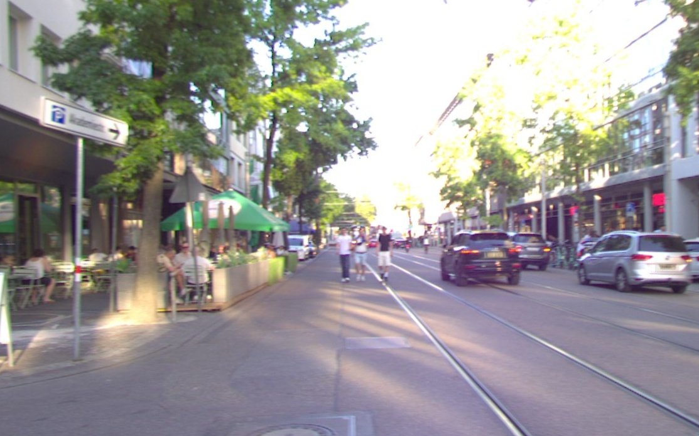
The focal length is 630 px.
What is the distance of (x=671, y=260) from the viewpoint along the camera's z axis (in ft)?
49.2

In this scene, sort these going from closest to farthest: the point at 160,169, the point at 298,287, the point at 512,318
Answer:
1. the point at 512,318
2. the point at 160,169
3. the point at 298,287

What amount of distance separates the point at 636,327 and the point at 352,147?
34.0m

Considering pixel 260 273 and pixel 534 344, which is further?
pixel 260 273

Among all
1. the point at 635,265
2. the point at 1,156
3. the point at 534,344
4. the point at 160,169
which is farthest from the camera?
the point at 1,156

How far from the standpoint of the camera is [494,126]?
42906 millimetres

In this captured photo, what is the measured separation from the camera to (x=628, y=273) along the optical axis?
603 inches

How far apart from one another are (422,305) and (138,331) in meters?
6.10

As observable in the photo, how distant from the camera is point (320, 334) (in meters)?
10.4

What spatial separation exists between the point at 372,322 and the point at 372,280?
1155 centimetres

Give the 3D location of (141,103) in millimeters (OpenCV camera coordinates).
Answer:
(-3465, -1890, 11270)

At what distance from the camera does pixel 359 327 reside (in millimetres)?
11251

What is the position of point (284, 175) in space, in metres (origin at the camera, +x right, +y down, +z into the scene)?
(-4.07, -2.66, 41.48)

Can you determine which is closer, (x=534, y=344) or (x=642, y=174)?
(x=534, y=344)

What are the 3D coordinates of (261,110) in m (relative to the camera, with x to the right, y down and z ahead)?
(-3.47, -4.21, 26.24)

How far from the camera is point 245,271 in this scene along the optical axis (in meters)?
17.7

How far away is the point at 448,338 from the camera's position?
9.62 meters

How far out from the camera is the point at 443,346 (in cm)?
901

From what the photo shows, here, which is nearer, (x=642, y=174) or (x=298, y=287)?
(x=298, y=287)

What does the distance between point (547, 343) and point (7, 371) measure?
278 inches

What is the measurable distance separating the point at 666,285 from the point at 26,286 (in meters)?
15.5

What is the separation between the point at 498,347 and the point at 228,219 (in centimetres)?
1355

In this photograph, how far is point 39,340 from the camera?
34.6ft
